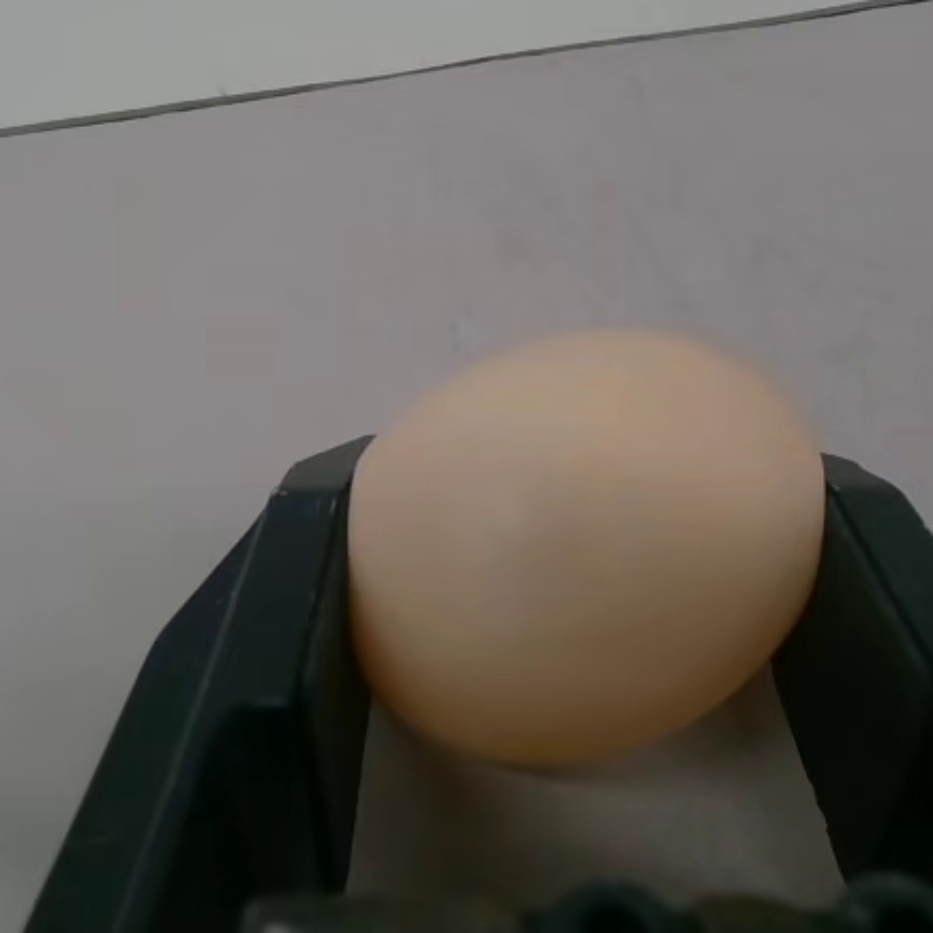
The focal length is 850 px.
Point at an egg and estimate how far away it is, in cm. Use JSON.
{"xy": [588, 524], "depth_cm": 6.5}
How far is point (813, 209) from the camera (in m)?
0.129
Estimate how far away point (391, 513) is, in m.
0.071
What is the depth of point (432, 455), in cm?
7.0
